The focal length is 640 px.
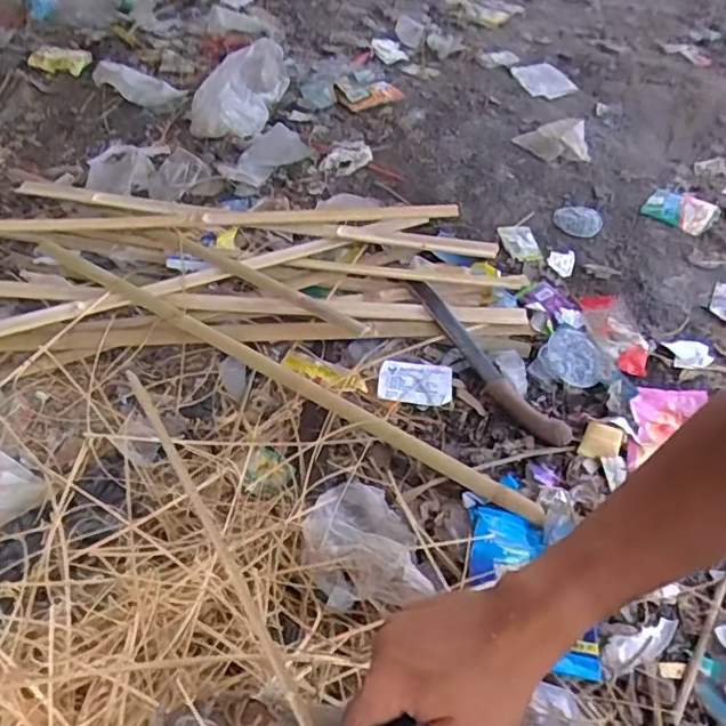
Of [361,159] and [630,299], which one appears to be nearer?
[630,299]

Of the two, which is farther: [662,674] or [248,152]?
[248,152]

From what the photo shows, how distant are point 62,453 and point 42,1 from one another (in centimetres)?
149.5

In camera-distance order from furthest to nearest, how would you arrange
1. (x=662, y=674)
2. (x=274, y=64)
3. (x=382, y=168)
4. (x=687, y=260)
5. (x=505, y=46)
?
(x=505, y=46)
(x=274, y=64)
(x=382, y=168)
(x=687, y=260)
(x=662, y=674)

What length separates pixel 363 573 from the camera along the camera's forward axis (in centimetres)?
70.3

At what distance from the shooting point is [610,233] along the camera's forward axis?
1.134 metres

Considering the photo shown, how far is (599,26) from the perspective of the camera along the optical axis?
1658mm

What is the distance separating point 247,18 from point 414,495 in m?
1.381

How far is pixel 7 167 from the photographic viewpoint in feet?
4.213

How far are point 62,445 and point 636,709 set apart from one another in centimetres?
75.1

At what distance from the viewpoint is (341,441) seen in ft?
2.828

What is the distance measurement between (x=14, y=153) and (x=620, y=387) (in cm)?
124.7

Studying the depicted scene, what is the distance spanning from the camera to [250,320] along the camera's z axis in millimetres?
1000

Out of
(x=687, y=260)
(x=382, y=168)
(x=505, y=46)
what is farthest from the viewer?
(x=505, y=46)

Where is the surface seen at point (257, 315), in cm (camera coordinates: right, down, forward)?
(-16.5, -7.4, 100.0)

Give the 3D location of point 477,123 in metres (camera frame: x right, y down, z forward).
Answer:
(0.239, -0.497, 1.328)

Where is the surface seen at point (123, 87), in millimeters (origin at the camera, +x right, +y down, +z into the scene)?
(-521, -601, 1392)

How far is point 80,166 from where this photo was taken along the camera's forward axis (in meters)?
1.299

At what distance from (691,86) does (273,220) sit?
3.494 feet

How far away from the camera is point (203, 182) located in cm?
124.0

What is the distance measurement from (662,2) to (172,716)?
6.859 feet

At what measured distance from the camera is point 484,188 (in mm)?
1206

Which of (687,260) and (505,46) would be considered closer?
(687,260)
